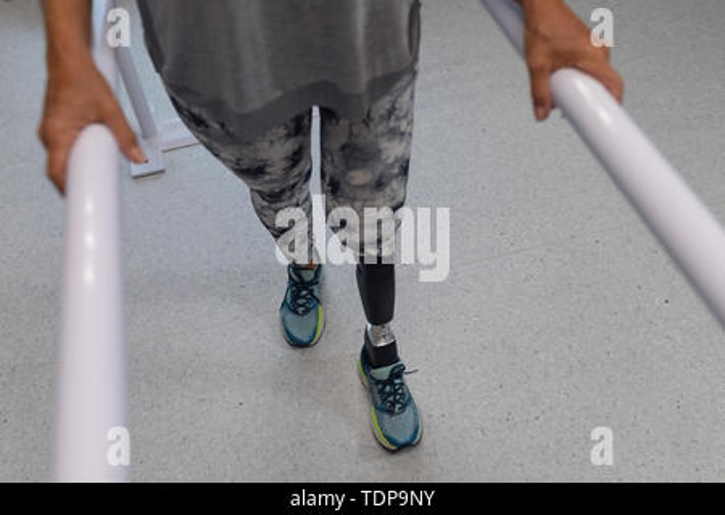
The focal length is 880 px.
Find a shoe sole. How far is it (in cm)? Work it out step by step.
Location: (374, 417)
Edges: (358, 358), (403, 448)
Size in pixels = √((403 − 358)² + (448 − 358)²) = 101 px
Physical size ≈ 21.3 cm
Depth = focal length × physical size ÷ size in pixels = 880 × 21.3 ÷ 101 = 185.6 cm
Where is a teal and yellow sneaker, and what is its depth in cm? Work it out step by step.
Location: (390, 404)
Edges: (363, 348), (406, 446)
Size in pixels = √((406 − 363)² + (446 − 348)²) = 107 px
Physical size ≈ 22.6 cm
Depth = focal length × physical size ÷ size in pixels = 880 × 22.6 ÷ 107 = 185.9 cm
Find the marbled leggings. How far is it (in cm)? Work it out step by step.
Location: (342, 160)
Edges: (216, 156), (410, 156)
Size in pixels = 410 − 216 = 194 px
Physical size ≈ 31.9 cm
Depth = focal length × physical size ÷ size in pixels = 880 × 31.9 ÷ 194 = 144.7 cm
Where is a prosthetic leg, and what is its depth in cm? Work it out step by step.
Location: (377, 313)
Edges: (374, 264), (382, 366)
Size in pixels = √((382 − 374)² + (366 − 264)²) = 102 px
Physical size ≈ 20.0 cm
Depth = focal length × physical size ÷ size in pixels = 880 × 20.0 ÷ 102 = 172.5 cm
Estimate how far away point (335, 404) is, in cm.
193.8
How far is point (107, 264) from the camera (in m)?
1.088
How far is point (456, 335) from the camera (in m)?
2.022
